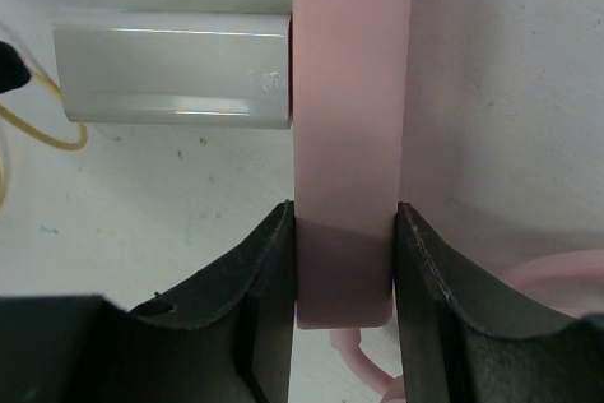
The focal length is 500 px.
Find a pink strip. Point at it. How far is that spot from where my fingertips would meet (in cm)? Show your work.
Where the fingertips would meet: at (347, 215), depth ≈ 14.9 cm
Pink strip: at (354, 32), depth ≈ 11.2 cm
Ahead = object depth - fingertip depth = 11.2 - 14.9 = -3.7 cm
Right of the fingertips ≈ 0.2 cm
Down from the fingertips ≈ -4.5 cm
Total distance = √(ahead² + right² + down²) = √((-3.7)² + 0.2² + (-4.5)²) = 5.8 cm
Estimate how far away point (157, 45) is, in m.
0.113
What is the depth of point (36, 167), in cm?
25.8
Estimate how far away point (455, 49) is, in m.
0.146
